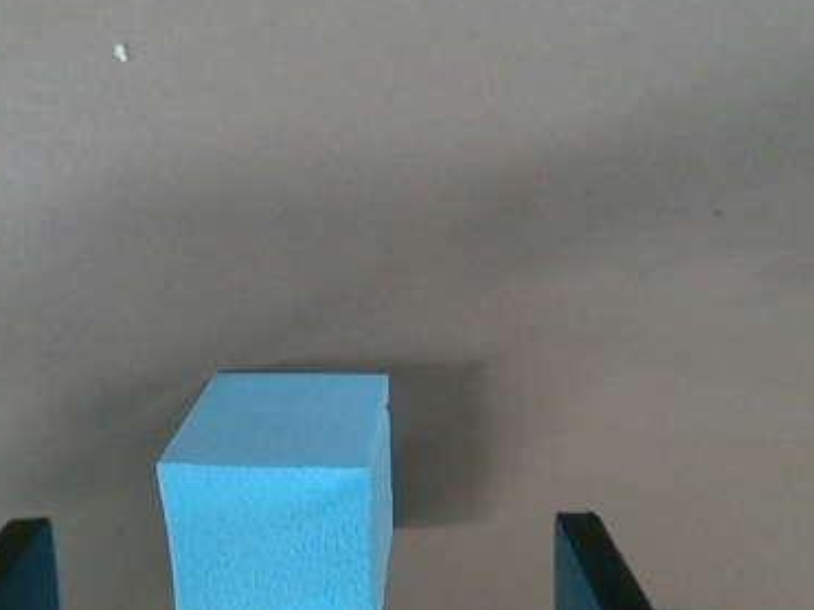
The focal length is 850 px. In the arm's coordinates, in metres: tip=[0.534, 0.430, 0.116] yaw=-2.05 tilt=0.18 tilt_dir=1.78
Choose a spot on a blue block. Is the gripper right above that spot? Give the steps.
Blue block: pixel (277, 466)
Going straight down, the gripper lands at: (376, 326)
Gap right in the image ~ -0.019 m
Gap up in the image ~ -0.016 m
Image right, in the arm's axes = (cos(yaw), sin(yaw)) = (cos(-2.05), sin(-2.05)) = (-0.461, -0.887)
Image up, in the arm's axes = (-sin(yaw), cos(yaw)) = (0.887, -0.461)
Move = gap right * image right + gap up * image up = -0.019 * (-0.461, -0.887) + (-0.016) * (0.887, -0.461) = (-0.005, 0.024) m
New position = tip + move = (0.534, 0.430) + (-0.005, 0.024) = (0.529, 0.454) m
Distance to move = sqrt((-0.005)**2 + 0.024**2) = 0.025 m
Lined up (within 0.02 m)? 0.025 >= 0.02, so no
